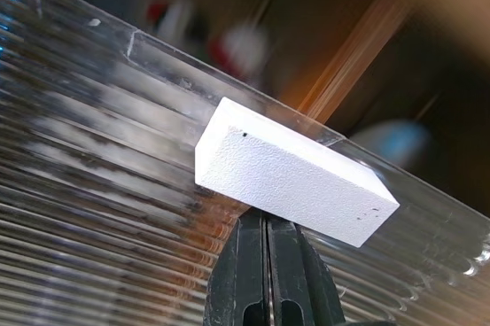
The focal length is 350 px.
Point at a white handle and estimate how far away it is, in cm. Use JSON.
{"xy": [293, 170], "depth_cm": 9.6}
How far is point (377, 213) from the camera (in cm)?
10.6
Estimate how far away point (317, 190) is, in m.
0.100
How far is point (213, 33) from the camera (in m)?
0.123
